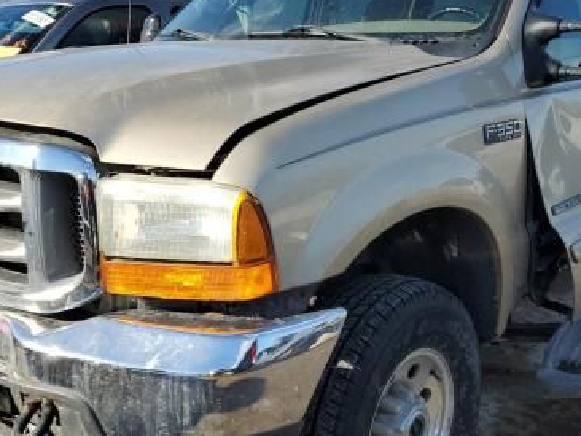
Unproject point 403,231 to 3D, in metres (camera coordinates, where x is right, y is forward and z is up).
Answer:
(0.35, 2.58, -0.04)

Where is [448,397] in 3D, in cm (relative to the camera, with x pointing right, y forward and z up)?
(49, 261, -56)

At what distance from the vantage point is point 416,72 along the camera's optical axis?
2.53 meters

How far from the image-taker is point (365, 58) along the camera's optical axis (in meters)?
2.64

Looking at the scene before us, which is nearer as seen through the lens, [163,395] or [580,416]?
[163,395]

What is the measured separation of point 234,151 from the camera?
6.29 ft

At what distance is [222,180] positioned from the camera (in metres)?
1.88

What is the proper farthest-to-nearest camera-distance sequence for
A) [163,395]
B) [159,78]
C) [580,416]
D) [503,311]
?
[580,416] > [503,311] > [159,78] > [163,395]

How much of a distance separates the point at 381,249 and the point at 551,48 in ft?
3.74

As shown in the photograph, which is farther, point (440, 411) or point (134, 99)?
point (440, 411)

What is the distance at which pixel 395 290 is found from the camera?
231cm

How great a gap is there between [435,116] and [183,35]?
4.74ft

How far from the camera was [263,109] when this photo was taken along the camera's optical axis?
2077mm

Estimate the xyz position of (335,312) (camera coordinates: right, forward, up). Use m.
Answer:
(0.11, 2.01, -0.23)

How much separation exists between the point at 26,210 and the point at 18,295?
9.0 inches

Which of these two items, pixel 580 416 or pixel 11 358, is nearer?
pixel 11 358

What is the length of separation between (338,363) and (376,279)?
332mm

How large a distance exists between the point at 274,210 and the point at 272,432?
1.67ft

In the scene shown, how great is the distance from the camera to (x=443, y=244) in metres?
2.78

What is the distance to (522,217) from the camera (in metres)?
2.86

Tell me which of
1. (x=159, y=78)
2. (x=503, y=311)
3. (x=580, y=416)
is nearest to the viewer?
(x=159, y=78)

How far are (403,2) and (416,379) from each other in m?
1.44

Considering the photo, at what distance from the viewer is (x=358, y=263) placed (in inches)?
99.9
